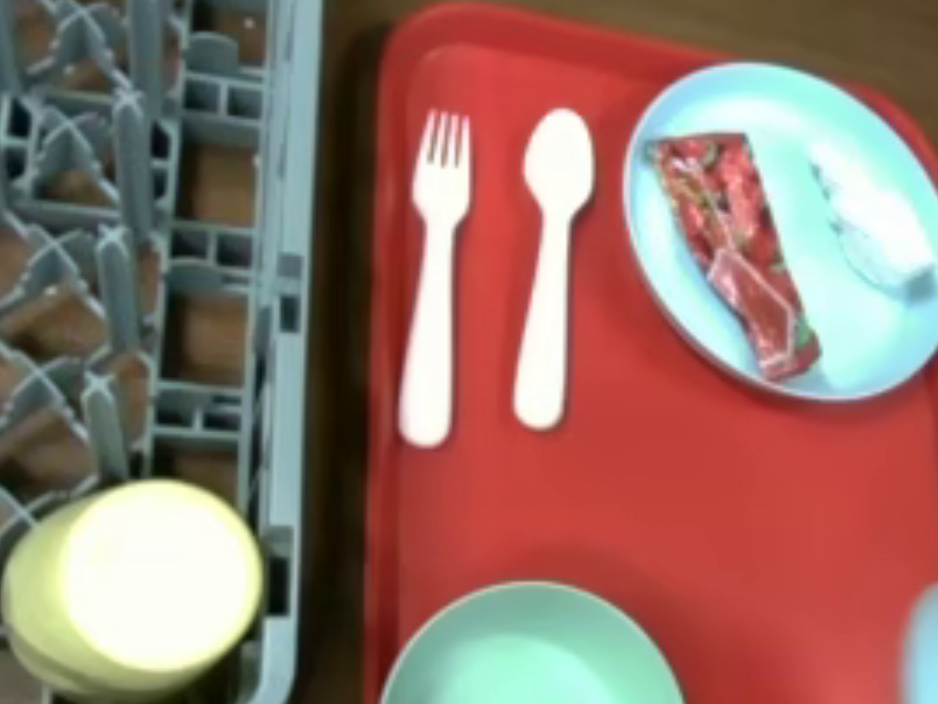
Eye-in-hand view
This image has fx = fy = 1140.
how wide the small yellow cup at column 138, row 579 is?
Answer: 0.078 m.
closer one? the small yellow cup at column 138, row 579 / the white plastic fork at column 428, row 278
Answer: The small yellow cup.
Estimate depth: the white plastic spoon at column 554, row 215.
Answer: 0.524 m.
